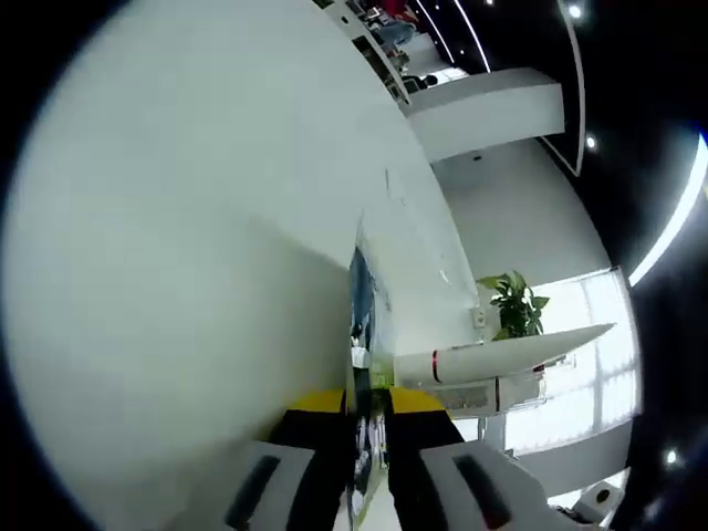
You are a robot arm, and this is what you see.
How far away from the viewer does the potted plant @ (514, 304) sit, in centimeters? Use a full sentence.
Relative to the camera, the potted plant @ (514, 304) sits at a depth of 82.7 cm.
The spot at (430, 339) and the table @ (165, 245): which one is nearer to the camera? Use a full sentence.
For the spot at (430, 339) versus the table @ (165, 245), closer to the camera is the table @ (165, 245).
Which is at a greater distance from the camera, the spot at (559, 205) or the spot at (233, 116)? Use a full sentence.
Of the spot at (559, 205) and the spot at (233, 116), the one sitting further away is the spot at (559, 205).
From the camera's point of view, is the spot at (451, 274) more than 40 cm away?
yes
What's the range from the camera to the spot at (509, 141), in centimeters? Use a full sentence.
The estimated depth of the spot at (509, 141) from the camera is 194.3 cm.
If I'm looking through this camera, how far away is the spot at (527, 163), in centimeters? Use a full sentence.
The z-distance from the camera to the spot at (527, 163) is 238.9 cm.
